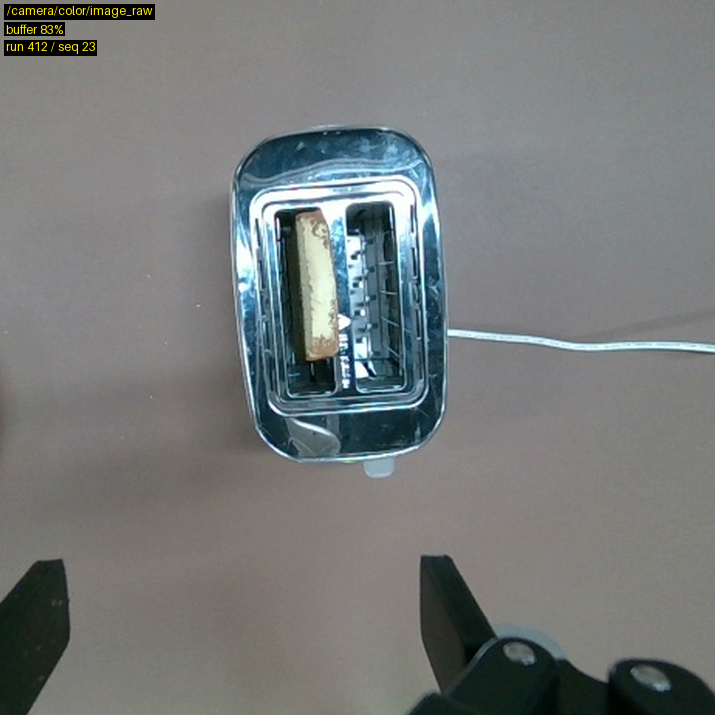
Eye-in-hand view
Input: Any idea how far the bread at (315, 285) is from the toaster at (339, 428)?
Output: ~11.5 centimetres
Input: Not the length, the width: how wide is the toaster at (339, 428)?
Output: ~15.5 centimetres
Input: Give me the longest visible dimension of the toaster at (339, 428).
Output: ~24.5 centimetres
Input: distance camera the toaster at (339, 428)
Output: ~45.2 centimetres
